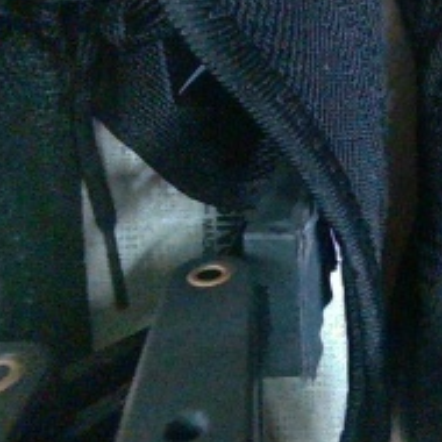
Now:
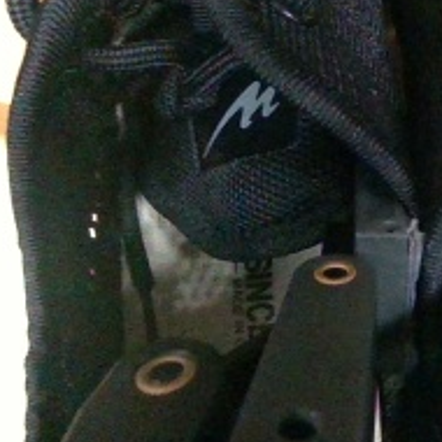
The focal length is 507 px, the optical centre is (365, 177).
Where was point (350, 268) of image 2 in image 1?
on the gripper
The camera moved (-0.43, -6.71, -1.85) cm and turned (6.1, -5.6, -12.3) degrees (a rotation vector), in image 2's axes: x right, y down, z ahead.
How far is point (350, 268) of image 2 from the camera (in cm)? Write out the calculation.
In image 1: it moves with the camera, so can't triangulate
Depth ~ 7.7 cm
